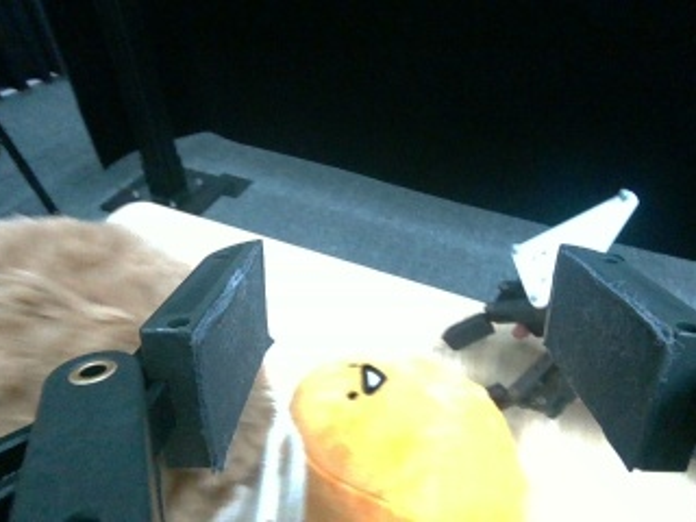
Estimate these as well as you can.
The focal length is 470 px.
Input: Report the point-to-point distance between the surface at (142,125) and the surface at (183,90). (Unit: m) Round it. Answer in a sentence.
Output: The real-world distance between the surface at (142,125) and the surface at (183,90) is approximately 0.2m.
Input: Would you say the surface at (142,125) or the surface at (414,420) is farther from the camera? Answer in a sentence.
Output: Ranking the surface at (142,125) and the surface at (414,420) by depth, the farther comes out as the surface at (142,125).
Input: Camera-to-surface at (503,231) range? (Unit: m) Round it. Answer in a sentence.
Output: The image puts the surface at (503,231) at a depth of 1.5m.
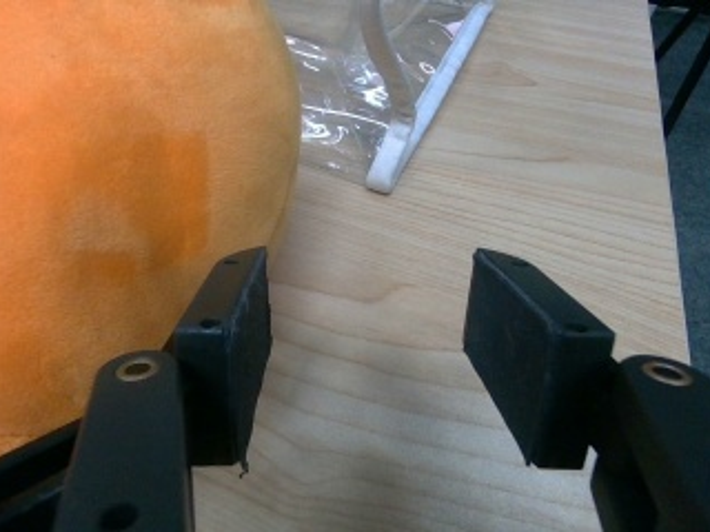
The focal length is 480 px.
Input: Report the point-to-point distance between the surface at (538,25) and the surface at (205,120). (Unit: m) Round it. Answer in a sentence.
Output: The real-world distance between the surface at (538,25) and the surface at (205,120) is approximately 0.3m.
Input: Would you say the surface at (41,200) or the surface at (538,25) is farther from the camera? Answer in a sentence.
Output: Ranking the surface at (41,200) and the surface at (538,25) by depth, the farther comes out as the surface at (538,25).
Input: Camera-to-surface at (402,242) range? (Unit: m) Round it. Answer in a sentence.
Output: The image puts the surface at (402,242) at a depth of 0.2m.
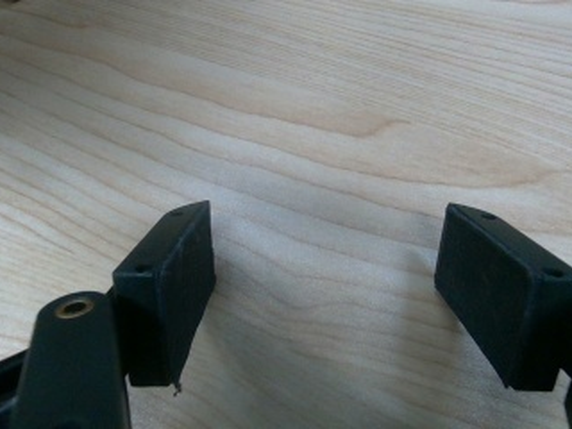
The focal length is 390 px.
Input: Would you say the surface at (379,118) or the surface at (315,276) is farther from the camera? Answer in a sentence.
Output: Ranking the surface at (379,118) and the surface at (315,276) by depth, the farther comes out as the surface at (379,118).
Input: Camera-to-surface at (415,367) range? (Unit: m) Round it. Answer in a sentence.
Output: The image puts the surface at (415,367) at a depth of 0.1m.
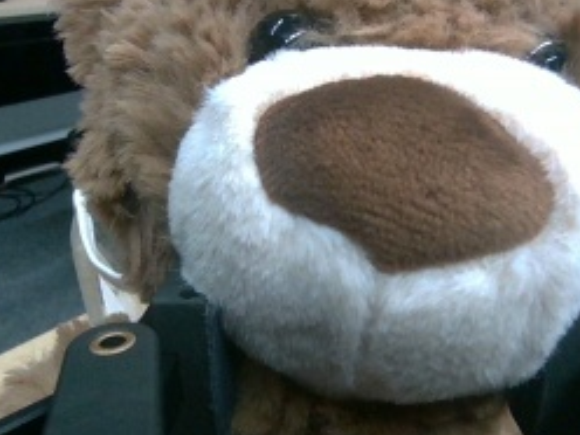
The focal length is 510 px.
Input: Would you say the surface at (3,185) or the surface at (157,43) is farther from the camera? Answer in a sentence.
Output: Ranking the surface at (3,185) and the surface at (157,43) by depth, the farther comes out as the surface at (3,185).
